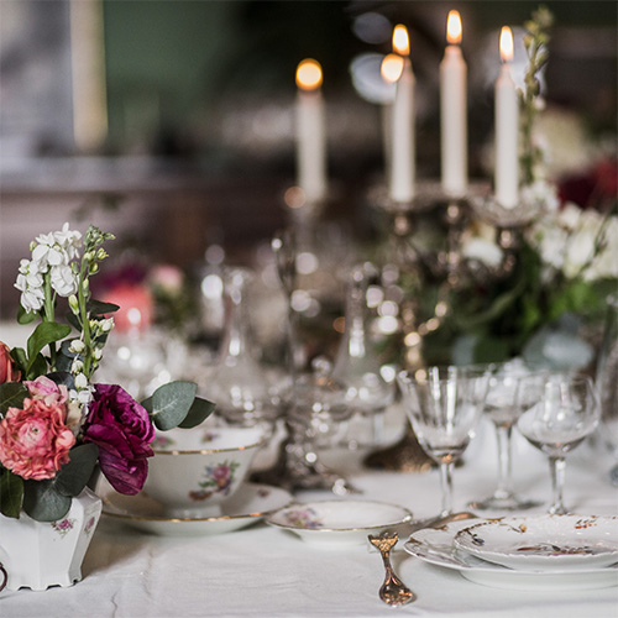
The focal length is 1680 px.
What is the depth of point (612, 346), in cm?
193.4
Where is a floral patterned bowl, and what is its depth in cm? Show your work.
Location: (200, 467)
Opposite edges: (146, 492), (262, 438)
Size in pixels = sqrt((262 - 146)**2 + (492 - 438)**2) = 128 px
Physical size ~ 13.1 cm
Distance = focal length * physical size / size in pixels = 1680 * 13.1 / 128 = 171.9 cm
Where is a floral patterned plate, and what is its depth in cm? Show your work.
Location: (194, 525)
Opposite edges: (103, 513), (291, 501)
Size in pixels = sqrt((291 - 103)**2 + (513 - 501)**2) = 188 px
Physical size ~ 19.5 cm
Distance = focal length * physical size / size in pixels = 1680 * 19.5 / 188 = 174.3 cm
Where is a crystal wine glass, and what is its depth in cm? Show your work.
Location: (444, 414)
Opposite edges: (444, 367), (445, 514)
Size in pixels = sqrt((445 - 444)**2 + (514 - 367)**2) = 147 px
Physical size ~ 14.8 cm
Distance = focal length * physical size / size in pixels = 1680 * 14.8 / 147 = 169.1 cm
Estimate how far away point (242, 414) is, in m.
1.870
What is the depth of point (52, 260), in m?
1.517
